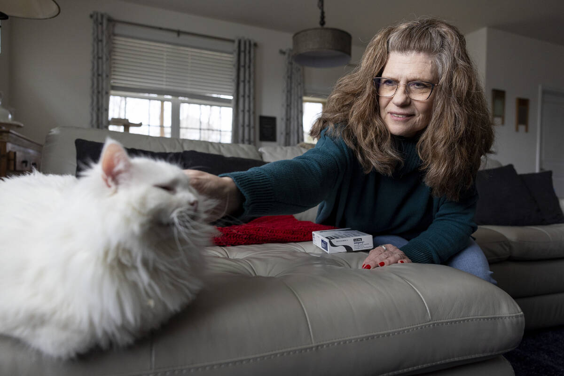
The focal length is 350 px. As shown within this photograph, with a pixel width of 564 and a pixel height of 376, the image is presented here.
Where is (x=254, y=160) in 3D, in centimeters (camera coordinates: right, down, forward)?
(-16, -16, 201)

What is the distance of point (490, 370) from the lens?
0.88 meters

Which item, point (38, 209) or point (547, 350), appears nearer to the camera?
point (38, 209)

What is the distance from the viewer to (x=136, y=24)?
14.9 ft

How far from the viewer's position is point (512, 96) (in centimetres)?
535

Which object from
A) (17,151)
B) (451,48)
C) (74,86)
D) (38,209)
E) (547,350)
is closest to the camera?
(38,209)

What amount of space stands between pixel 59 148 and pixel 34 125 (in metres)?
2.94

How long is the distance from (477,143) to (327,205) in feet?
1.79

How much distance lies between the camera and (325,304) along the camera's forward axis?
731 mm

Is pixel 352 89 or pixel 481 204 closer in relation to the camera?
pixel 352 89

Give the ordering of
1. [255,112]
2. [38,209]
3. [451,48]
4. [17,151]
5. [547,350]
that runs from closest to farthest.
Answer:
[38,209] < [451,48] < [547,350] < [17,151] < [255,112]

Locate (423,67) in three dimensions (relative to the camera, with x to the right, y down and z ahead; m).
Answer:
(0.44, -0.38, 1.10)

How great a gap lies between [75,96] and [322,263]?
4.51 meters

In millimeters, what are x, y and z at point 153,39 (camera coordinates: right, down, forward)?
(-1705, -1973, 4660)

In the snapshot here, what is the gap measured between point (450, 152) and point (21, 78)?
482 cm

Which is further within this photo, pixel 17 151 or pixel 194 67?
pixel 194 67

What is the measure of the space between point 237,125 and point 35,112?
2.45 m

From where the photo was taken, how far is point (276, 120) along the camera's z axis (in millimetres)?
5324

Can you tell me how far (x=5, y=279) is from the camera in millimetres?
481

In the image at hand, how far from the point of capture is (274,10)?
4.64 metres

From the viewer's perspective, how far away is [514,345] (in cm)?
87

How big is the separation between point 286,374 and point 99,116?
4509 millimetres

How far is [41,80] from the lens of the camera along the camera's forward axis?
4.21m
